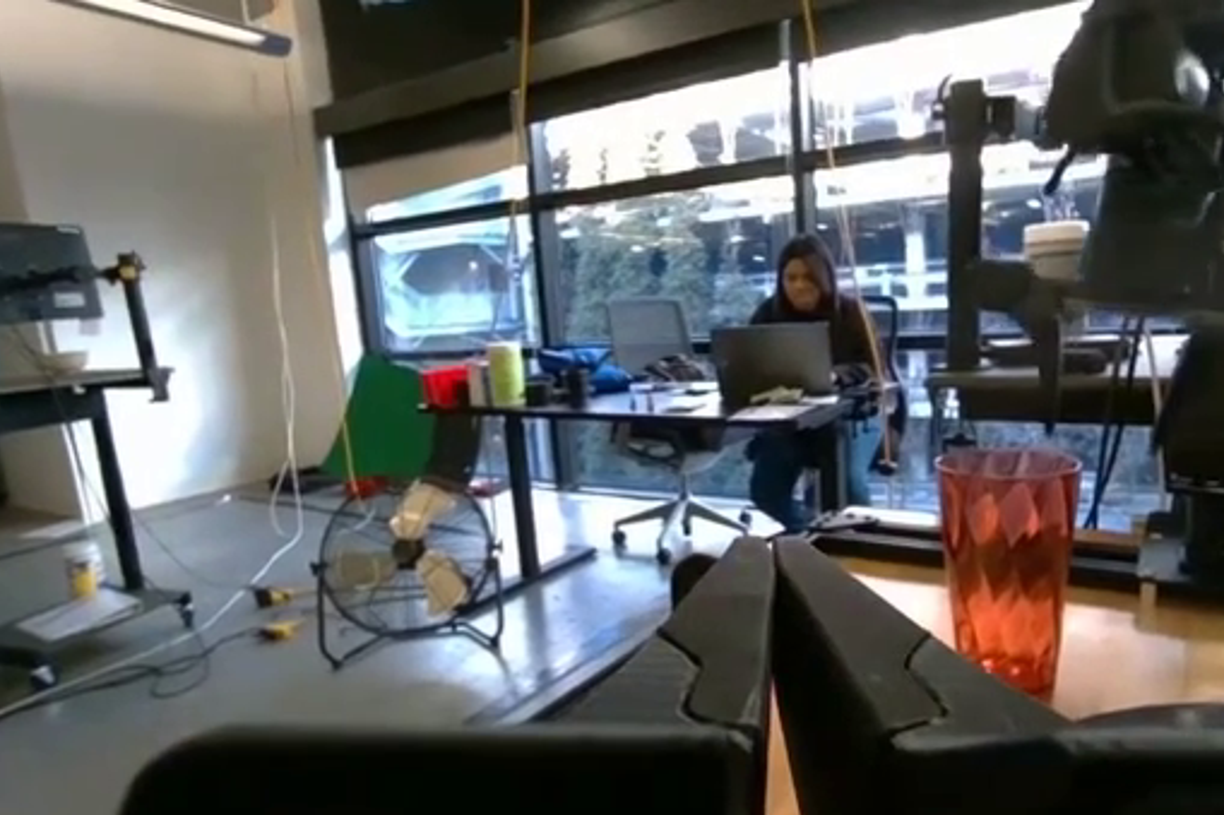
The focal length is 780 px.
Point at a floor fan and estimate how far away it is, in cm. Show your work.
Pixel: (407, 568)
Edge pixels: (317, 582), (496, 558)
Apparent size = sqrt((496 - 317)^2 + (582 - 558)^2) = 181 px
True size ≈ 62.2 cm
Distance from the camera = focal length * true size / apparent size = 780 * 62.2 / 181 = 268.0 cm
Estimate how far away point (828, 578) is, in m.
0.091
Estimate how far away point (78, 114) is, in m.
4.079
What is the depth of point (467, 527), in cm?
296.1
